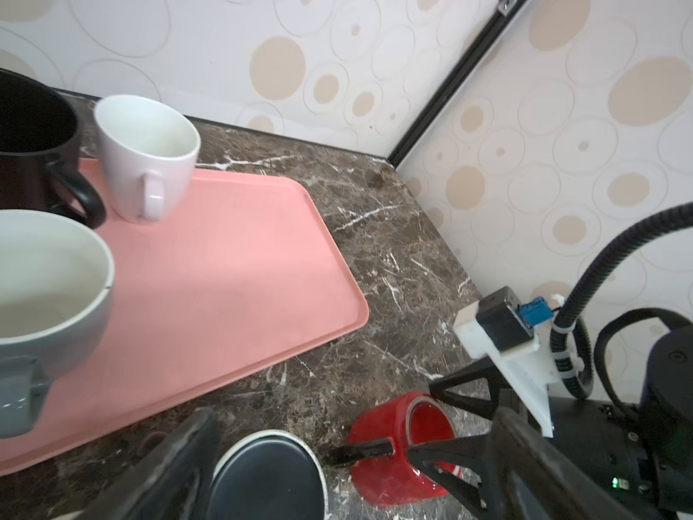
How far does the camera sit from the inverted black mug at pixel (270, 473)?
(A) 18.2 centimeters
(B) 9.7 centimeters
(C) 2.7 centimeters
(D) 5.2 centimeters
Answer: (A)
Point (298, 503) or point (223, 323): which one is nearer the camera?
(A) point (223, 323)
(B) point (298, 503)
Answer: (B)
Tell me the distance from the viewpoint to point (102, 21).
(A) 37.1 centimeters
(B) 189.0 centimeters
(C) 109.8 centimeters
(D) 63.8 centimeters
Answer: (A)
